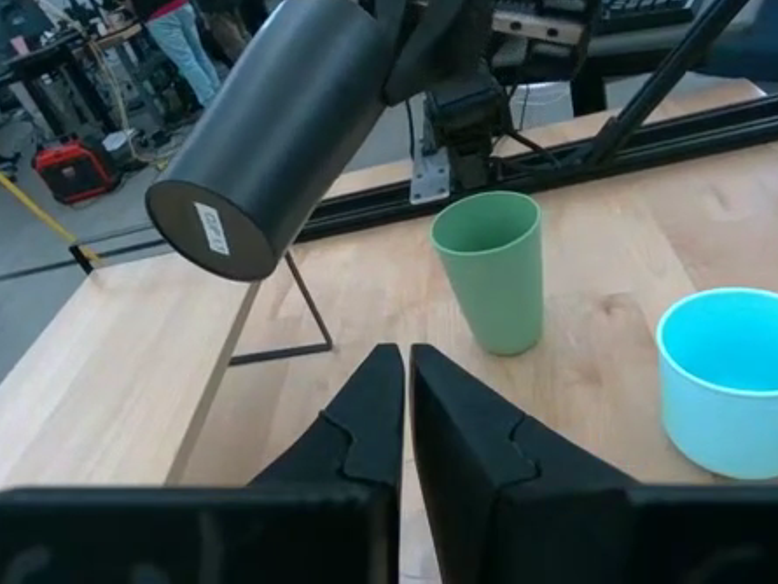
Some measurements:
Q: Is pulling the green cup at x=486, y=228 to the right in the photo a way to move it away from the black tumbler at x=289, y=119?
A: yes
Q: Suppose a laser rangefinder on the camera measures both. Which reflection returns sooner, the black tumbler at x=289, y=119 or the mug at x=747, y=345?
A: the black tumbler
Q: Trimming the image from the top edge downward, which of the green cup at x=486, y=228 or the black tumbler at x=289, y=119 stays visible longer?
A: the green cup
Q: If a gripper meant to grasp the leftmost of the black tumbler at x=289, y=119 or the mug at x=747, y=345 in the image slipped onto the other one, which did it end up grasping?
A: the mug
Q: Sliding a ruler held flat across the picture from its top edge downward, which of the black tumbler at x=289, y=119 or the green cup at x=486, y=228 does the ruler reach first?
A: the black tumbler
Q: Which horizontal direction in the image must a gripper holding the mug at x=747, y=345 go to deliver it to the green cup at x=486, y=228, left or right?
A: left
